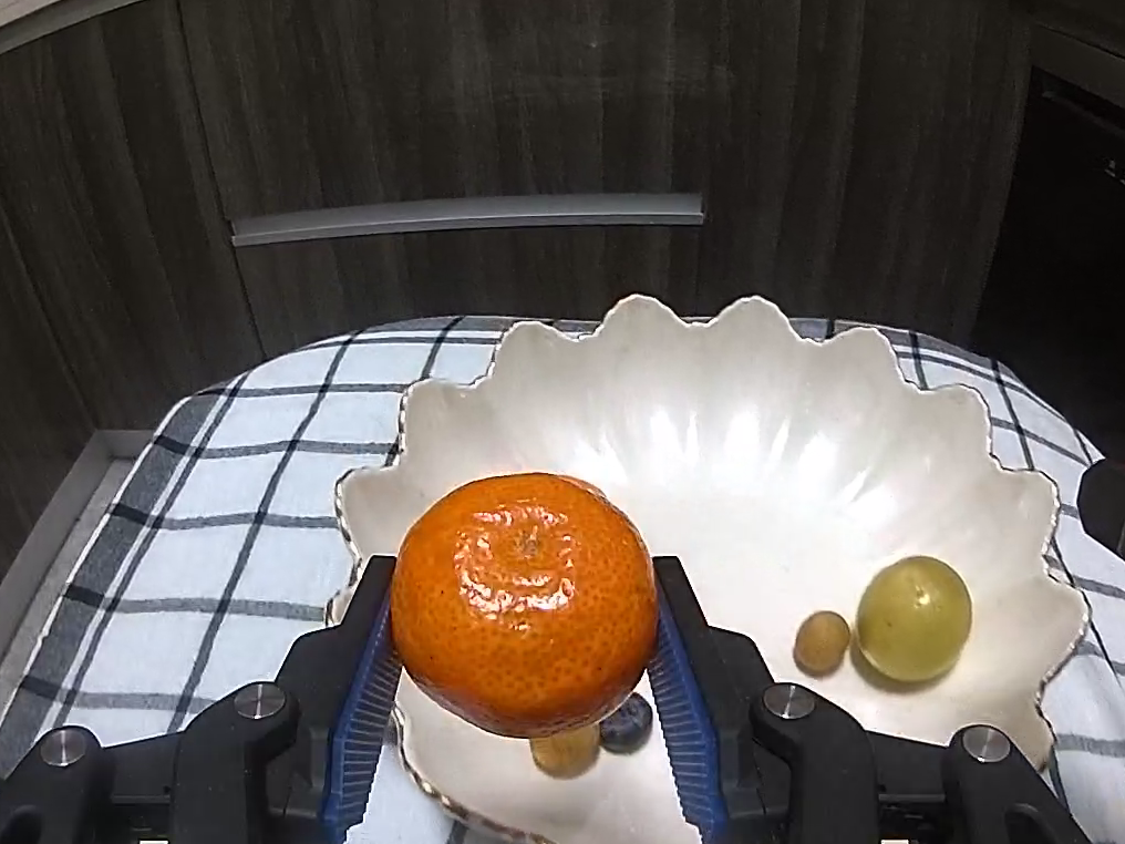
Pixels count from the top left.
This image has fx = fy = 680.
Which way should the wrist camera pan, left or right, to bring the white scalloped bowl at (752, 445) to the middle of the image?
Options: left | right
right
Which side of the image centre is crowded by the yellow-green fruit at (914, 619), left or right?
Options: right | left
right
